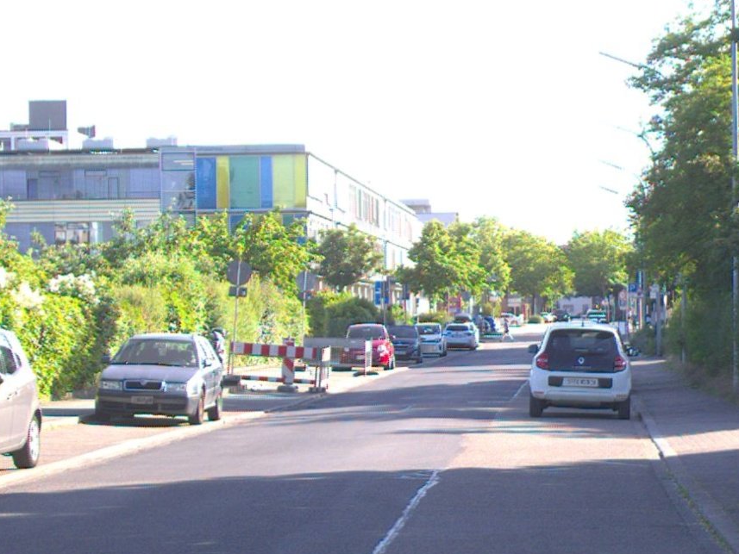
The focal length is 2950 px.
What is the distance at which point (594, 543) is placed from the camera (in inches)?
749

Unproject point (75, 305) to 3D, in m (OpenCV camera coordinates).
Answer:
(-5.31, 0.51, 53.56)

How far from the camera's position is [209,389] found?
47737 mm

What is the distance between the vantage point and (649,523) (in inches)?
813

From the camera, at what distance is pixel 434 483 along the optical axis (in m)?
25.6

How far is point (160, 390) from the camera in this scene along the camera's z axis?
47638mm

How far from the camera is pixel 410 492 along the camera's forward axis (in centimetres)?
2448

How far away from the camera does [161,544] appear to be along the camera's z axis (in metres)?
19.2

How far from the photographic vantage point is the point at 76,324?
2109 inches

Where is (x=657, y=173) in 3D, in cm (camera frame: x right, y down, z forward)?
(628, -225, 6445)

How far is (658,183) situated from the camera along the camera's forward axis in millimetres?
64518
